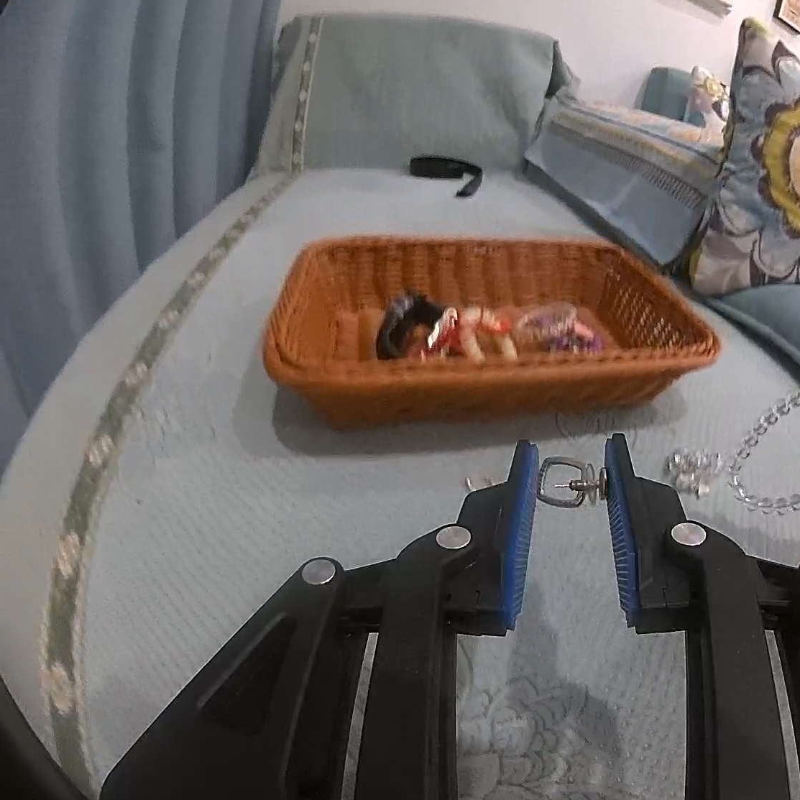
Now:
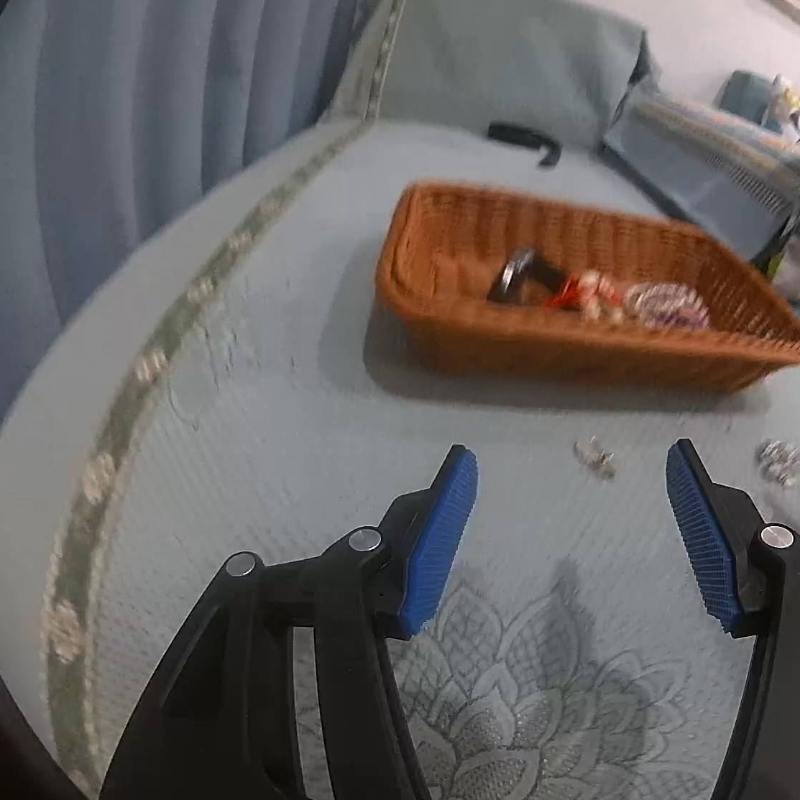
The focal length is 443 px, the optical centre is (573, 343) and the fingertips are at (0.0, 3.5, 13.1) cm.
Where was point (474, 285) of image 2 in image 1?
[370, 337]
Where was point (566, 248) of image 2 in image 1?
[462, 283]
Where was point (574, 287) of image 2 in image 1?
[456, 326]
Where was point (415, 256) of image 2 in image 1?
[304, 321]
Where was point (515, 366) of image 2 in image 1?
[401, 415]
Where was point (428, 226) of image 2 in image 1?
[325, 285]
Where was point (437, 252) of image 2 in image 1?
[338, 308]
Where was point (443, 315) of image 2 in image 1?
[320, 378]
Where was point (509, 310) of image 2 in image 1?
[378, 365]
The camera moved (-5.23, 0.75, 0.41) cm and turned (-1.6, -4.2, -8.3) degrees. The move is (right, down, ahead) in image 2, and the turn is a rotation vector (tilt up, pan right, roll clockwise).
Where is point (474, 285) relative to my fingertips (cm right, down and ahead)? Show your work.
In image 1: (370, 337)
Lens distortion: too large to triangulate
Depth: about 31.6 cm
Right of the camera: about -7.2 cm
Down from the camera: about -4.2 cm
Offset = (right, down, depth) - fingertips = (-7.2, -4.2, 31.6) - (0.0, 3.5, 13.1) = (-7.2, -7.7, 18.5) cm
Would the fingertips close on that exact spot? no
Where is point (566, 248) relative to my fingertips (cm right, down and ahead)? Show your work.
In image 1: (462, 283)
Lens distortion: small
Without the rotation = (462, 283) rotated by (1.6, 4.2, 8.3) degrees = (506, 258)
Parallax in x = 506 - 566 = -60 px
Pixels from centre = 506 - 573 = -67 px
Depth = (focal length * move right - pixels from centre * move ahead) / parallax = (443 * (-5.23) - (-67) * 0.41) / (-60) = (-2316.89 - (-27.47)) / (-60) = -2289.42 / (-60) = 38.2 cm
Right of the camera = (x - centre x) * depth / focal length = (566 - 573) * 38.2 / 443 = -0.6 cm
Down from the camera = (y - centre y) * depth / focal length = (248 - 343) * 38.2 / 443 = -8.2 cm
Offset = (right, down, depth) - fingertips = (-0.6, -8.2, 38.2) - (0.0, 3.5, 13.1) = (-0.6, -11.7, 25.1) cm
Would the fingertips close on that exact spot? no
